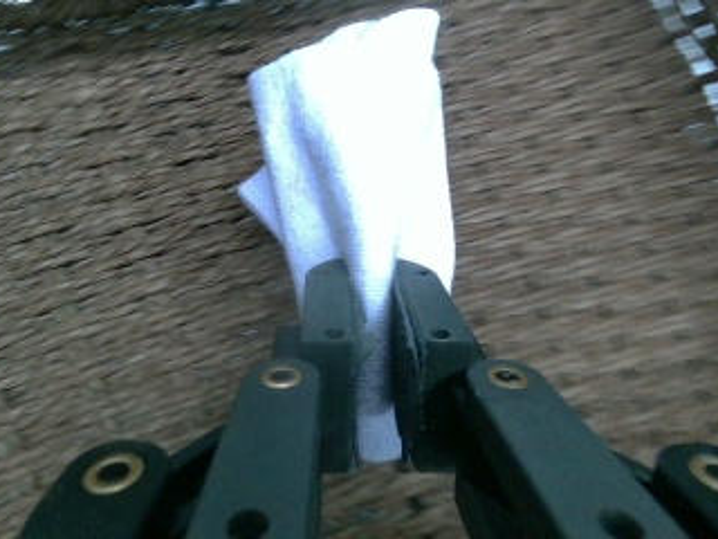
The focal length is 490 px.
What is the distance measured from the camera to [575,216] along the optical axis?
0.19 metres

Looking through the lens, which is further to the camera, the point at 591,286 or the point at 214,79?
the point at 591,286

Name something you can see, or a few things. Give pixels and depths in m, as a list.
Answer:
- white cloth (362, 169): 0.103 m

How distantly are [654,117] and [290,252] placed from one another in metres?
0.18

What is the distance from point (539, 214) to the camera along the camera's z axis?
0.19 m

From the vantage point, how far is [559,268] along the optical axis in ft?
0.61

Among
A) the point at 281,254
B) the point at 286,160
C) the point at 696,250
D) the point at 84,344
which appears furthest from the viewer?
the point at 696,250

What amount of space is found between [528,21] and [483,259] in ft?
0.34

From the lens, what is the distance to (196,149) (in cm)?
15.7

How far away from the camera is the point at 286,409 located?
63 millimetres

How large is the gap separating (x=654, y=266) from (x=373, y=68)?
150 millimetres

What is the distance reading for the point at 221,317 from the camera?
150mm

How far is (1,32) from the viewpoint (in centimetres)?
14.6

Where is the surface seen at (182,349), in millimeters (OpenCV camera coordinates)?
(-54, 24, 145)

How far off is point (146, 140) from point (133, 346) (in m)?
0.07

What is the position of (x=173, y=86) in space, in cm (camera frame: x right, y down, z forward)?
(-6.3, -6.2, 16.0)

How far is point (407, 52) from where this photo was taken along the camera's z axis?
11.4 cm

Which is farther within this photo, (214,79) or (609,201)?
(609,201)
